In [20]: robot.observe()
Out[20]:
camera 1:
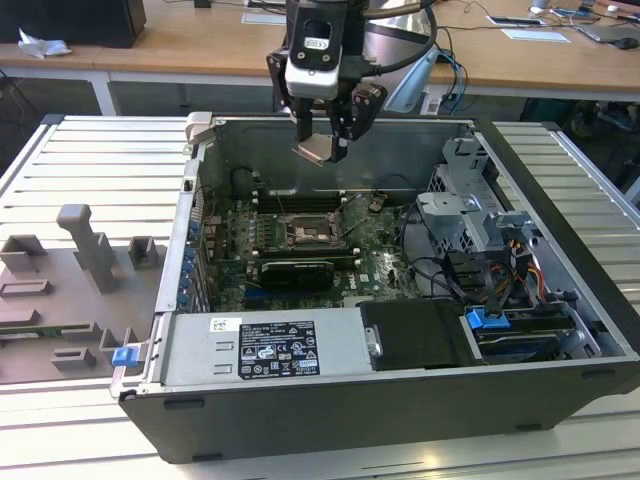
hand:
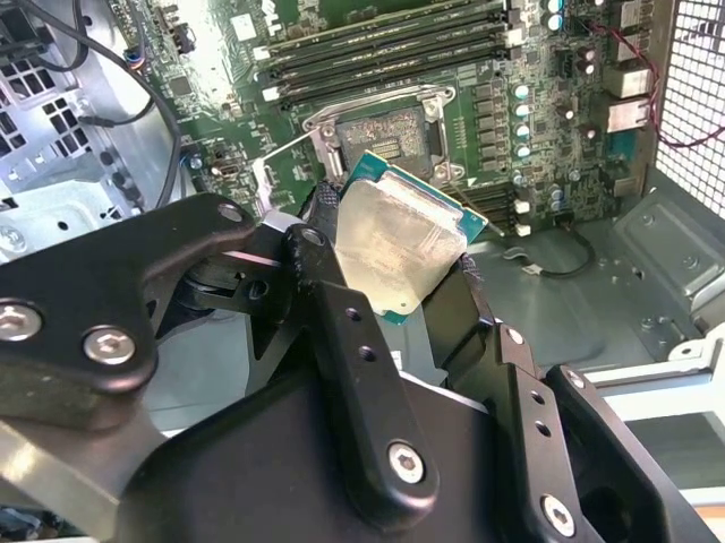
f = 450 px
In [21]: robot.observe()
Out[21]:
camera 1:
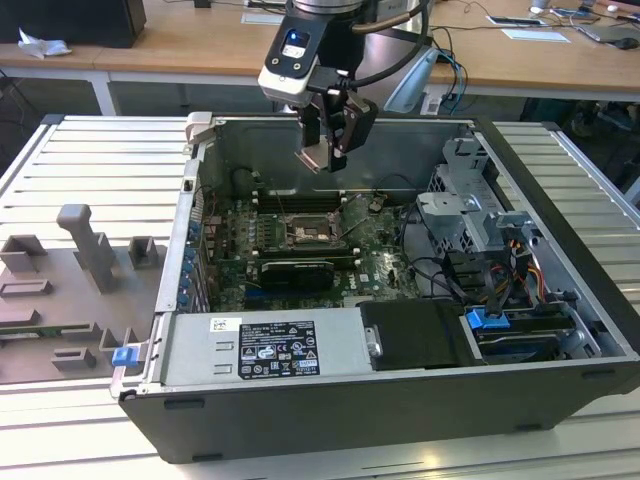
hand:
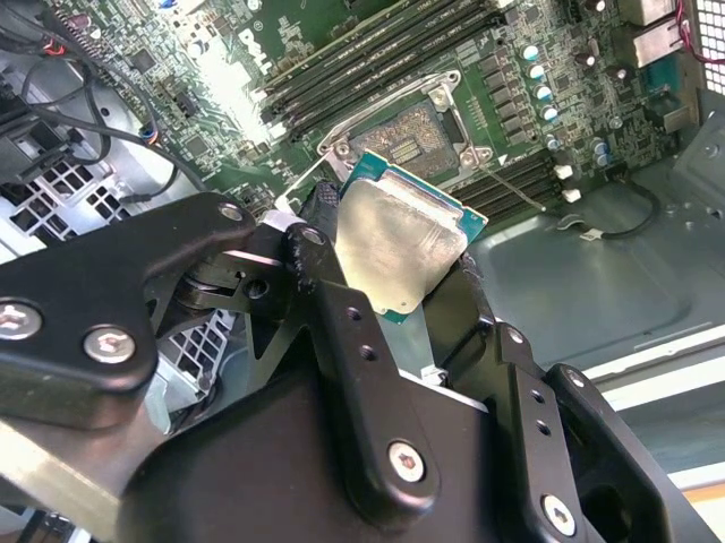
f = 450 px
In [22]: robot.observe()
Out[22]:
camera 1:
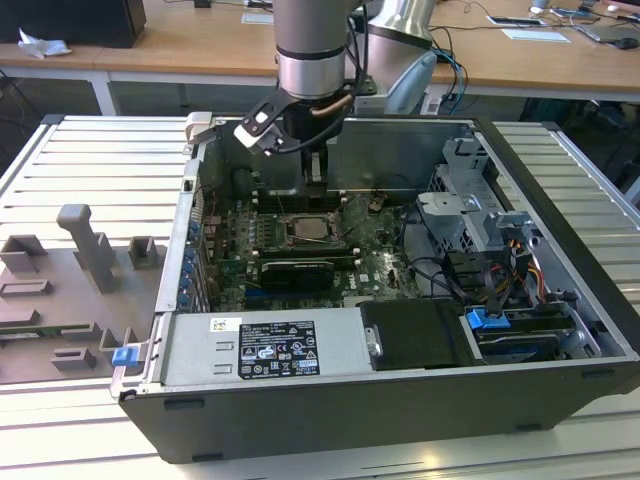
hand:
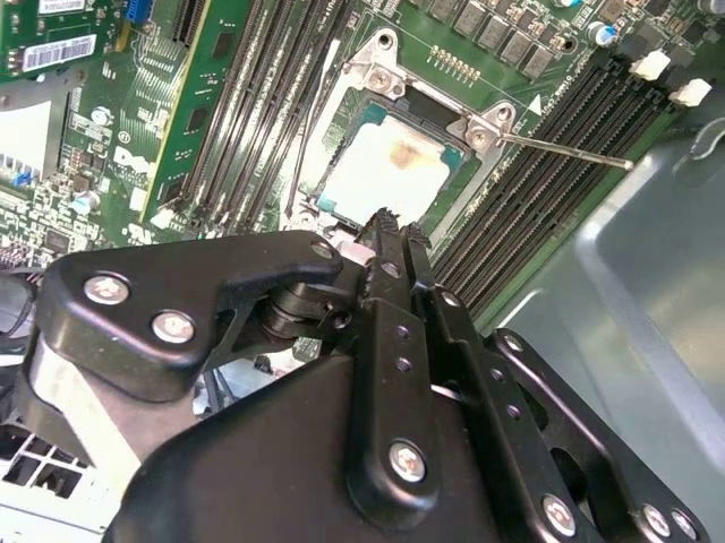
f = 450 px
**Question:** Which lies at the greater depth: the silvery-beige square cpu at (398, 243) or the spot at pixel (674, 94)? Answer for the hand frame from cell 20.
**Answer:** The spot at pixel (674, 94).

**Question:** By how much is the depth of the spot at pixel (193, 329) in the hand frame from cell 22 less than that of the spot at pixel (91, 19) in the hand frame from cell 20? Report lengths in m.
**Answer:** 0.209 metres.

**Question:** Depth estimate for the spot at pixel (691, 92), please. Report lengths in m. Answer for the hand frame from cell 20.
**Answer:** ~0.230 metres.

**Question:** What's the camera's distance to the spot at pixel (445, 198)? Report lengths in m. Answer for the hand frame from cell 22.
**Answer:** ~0.203 metres.

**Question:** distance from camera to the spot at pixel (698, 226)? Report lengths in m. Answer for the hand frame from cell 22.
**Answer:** ~0.158 metres.

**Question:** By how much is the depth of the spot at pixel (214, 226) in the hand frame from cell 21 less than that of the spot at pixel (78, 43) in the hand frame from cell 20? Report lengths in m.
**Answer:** 0.169 metres.

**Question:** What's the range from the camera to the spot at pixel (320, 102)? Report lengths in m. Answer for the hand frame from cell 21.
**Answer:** ~0.281 metres.

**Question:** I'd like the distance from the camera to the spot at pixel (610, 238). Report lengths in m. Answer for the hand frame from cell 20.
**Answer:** ~0.299 metres.

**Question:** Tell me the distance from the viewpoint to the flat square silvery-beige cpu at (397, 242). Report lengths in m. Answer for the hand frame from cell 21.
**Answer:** ~0.136 metres.

